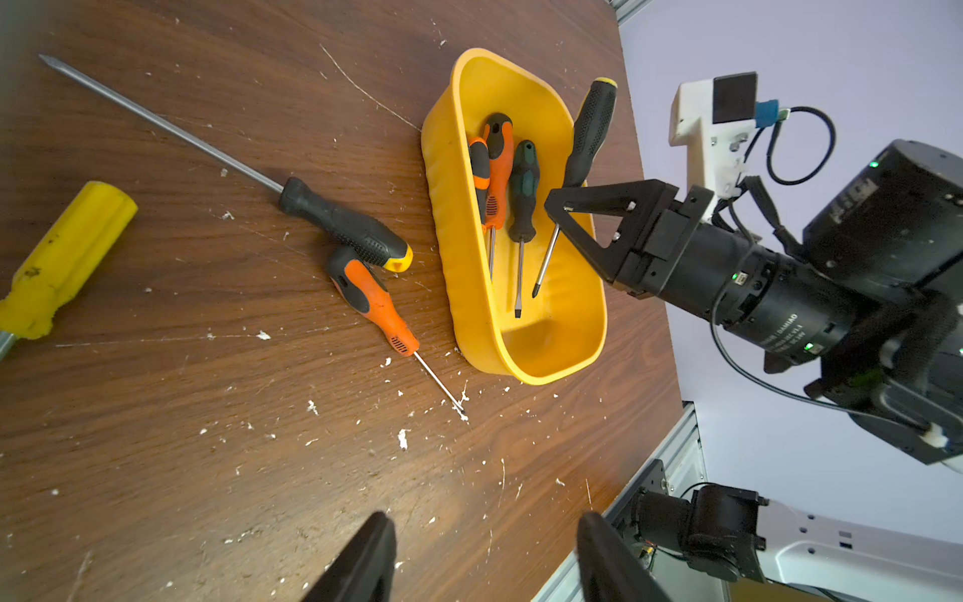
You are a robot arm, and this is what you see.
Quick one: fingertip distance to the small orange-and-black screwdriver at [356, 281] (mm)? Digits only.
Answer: 168
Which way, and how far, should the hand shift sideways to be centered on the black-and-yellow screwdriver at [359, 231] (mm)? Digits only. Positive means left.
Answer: 82
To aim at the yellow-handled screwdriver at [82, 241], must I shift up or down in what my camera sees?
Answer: up
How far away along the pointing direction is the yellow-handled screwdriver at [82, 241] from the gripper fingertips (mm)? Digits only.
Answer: 83
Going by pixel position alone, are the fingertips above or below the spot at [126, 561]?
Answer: above
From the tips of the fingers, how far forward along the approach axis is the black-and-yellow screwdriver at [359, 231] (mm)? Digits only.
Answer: 164
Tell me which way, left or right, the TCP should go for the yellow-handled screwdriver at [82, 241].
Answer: left
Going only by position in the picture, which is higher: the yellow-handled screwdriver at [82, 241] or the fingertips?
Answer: the yellow-handled screwdriver at [82, 241]
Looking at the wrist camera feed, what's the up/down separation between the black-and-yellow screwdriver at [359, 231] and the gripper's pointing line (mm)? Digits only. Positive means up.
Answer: 39
